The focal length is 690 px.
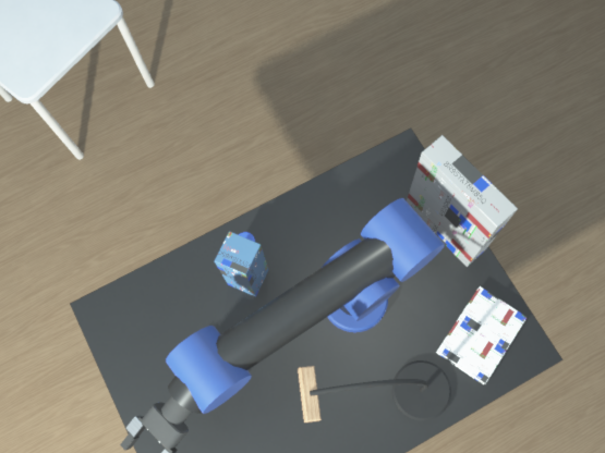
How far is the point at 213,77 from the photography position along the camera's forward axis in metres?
2.65

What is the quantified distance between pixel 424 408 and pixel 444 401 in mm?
45

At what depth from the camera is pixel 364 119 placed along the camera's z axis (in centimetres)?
257.4

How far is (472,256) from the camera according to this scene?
146.8cm

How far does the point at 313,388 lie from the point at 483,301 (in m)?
0.51

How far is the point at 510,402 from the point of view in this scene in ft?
7.35

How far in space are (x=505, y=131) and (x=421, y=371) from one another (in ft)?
4.48

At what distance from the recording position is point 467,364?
4.773 ft

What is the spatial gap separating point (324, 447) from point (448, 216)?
0.55m

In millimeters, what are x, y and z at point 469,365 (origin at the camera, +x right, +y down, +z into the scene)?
(354, 295, 1454)

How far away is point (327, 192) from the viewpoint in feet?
5.28

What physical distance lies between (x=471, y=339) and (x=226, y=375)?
0.55 metres

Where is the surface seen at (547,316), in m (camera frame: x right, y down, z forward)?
(0.833, 0.305, 2.323)

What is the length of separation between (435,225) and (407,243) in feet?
0.97

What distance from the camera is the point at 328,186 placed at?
1.61 metres

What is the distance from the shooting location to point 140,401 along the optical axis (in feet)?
4.84

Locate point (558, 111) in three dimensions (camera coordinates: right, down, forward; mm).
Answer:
(957, -430, 2558)

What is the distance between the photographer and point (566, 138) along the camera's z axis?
2.52 m
